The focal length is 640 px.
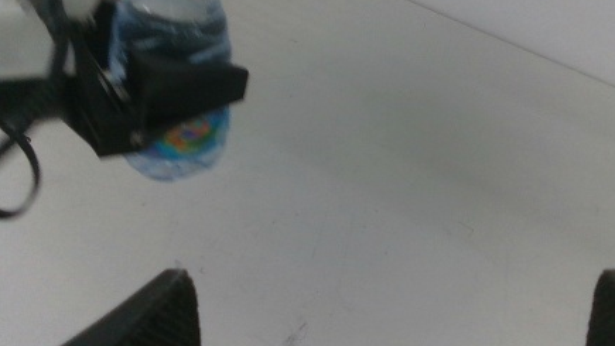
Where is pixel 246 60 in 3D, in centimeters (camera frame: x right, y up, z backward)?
(-6.1, 11.4, -64.5)

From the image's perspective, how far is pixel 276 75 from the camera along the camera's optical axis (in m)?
0.63

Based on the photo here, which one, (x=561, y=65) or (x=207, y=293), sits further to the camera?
(x=561, y=65)

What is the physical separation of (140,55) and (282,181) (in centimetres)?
25.4

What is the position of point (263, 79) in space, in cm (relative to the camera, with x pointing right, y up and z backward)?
(-4.3, 9.2, -62.8)

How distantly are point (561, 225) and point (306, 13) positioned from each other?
34.4cm

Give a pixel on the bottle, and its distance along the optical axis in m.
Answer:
(178, 50), 0.328 m

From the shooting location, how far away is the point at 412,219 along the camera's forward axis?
0.53m

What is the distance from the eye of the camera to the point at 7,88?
11.57 inches

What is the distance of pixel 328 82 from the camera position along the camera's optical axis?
0.62 metres

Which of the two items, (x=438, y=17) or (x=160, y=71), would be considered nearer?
(x=160, y=71)

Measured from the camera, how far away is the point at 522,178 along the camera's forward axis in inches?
21.33

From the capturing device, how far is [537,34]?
1.994ft

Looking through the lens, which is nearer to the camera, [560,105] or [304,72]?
[560,105]

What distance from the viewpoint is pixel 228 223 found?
536mm

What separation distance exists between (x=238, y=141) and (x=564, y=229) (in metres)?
0.29

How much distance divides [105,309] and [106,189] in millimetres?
111

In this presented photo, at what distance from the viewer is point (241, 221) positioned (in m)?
0.54
